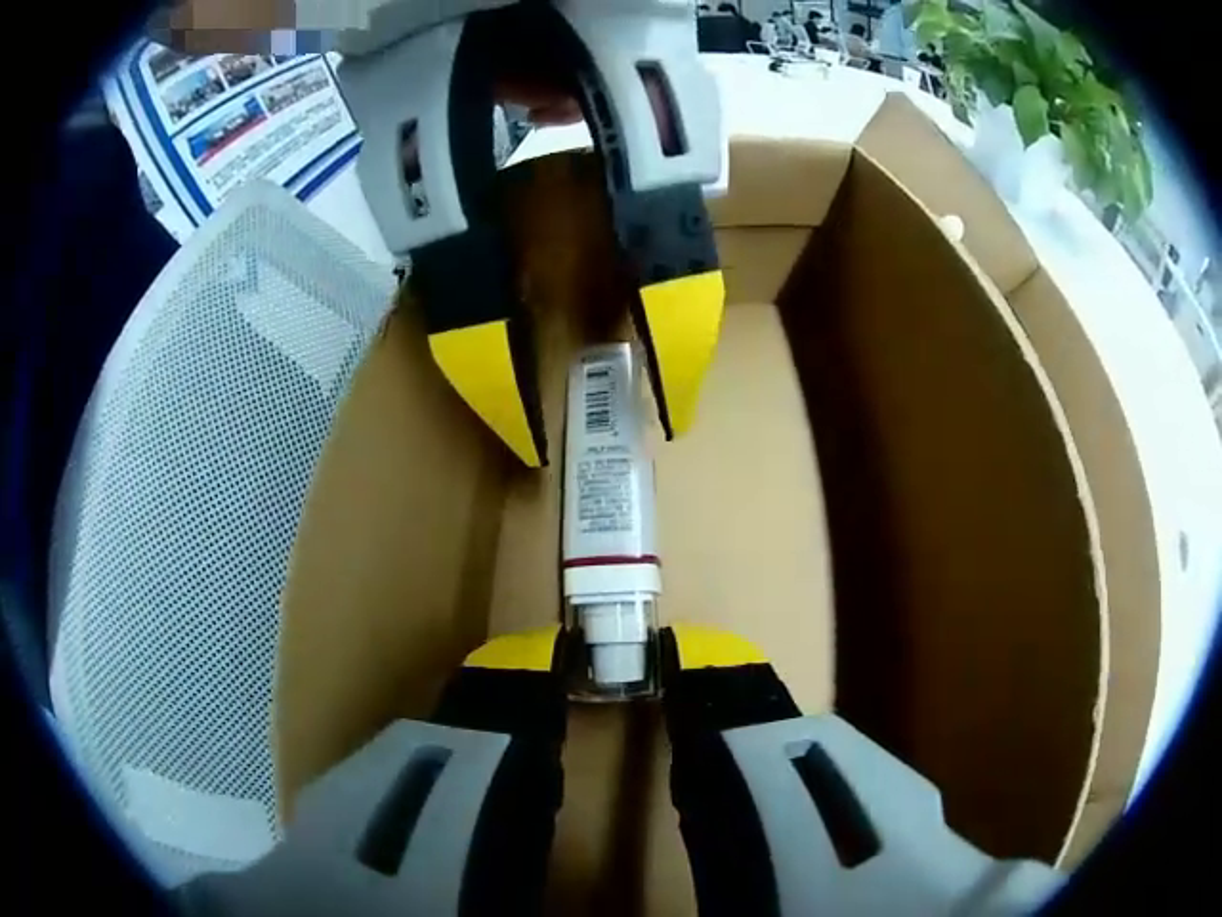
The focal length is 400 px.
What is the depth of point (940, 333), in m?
0.081
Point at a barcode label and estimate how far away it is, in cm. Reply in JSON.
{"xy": [600, 383], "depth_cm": 14.5}
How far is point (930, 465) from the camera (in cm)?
8.9
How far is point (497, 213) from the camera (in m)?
0.084
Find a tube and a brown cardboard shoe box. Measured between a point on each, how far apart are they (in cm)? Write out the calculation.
Tube: at (613, 572), depth ≈ 11.2 cm
Brown cardboard shoe box: at (902, 495), depth ≈ 10.2 cm
Difference across the image ≈ 9.3 cm
Depth difference = 11.2 - 10.2 = 1.0 cm
Straight-line distance = sqrt(difference across the image^2 + depth difference^2) = sqrt(9.3^2 + 1.0^2) = 9.4 cm
